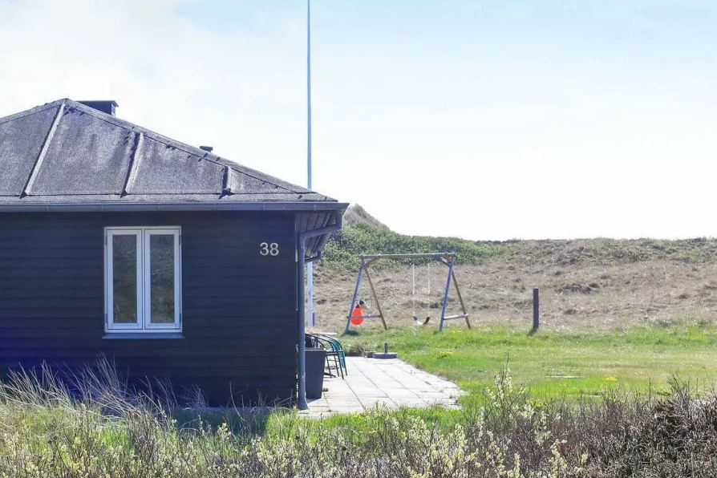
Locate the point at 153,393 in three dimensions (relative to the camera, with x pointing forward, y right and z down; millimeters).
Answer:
(11632, -2465, 1861)

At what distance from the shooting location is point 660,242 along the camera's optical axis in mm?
50918

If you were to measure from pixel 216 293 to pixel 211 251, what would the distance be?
51cm

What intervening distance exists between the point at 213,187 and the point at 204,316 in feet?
5.17

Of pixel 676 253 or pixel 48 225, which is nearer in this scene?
pixel 48 225

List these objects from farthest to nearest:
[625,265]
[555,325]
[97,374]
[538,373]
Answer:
[625,265] > [555,325] > [538,373] > [97,374]

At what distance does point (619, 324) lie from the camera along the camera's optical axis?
27.3 meters

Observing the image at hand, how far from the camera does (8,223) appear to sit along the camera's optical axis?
11684mm

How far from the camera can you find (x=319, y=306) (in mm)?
35501

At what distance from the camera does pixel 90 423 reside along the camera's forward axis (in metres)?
6.73

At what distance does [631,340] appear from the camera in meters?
22.8

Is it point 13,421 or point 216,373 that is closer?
point 13,421

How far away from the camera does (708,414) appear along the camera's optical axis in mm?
6671

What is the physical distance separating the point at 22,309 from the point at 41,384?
3.25 feet

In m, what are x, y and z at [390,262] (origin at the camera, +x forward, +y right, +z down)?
(48.14, 1.49, 1.16)

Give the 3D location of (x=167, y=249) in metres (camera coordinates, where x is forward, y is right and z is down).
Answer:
(11.93, -2.35, 0.12)

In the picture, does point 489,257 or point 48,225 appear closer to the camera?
point 48,225

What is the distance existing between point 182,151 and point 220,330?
255cm

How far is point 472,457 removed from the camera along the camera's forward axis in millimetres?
5081

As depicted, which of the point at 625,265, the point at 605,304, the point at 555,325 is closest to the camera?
the point at 555,325

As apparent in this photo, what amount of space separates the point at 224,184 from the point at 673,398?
6025 mm

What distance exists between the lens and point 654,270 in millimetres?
43701

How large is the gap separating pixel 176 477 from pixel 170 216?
679 centimetres
